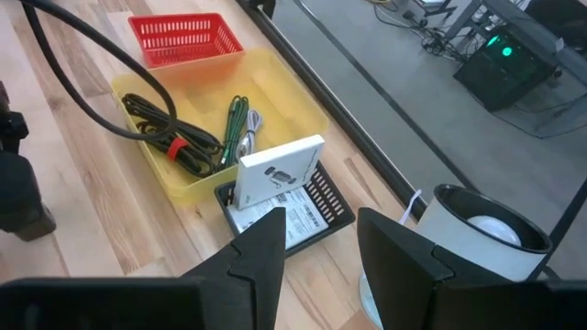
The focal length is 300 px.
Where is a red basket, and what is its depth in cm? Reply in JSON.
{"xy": [188, 37], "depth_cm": 52.8}
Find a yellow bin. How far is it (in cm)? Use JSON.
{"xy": [203, 82], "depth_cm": 48.6}
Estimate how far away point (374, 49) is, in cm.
245.7
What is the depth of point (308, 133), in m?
0.502
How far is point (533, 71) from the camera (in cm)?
219.4
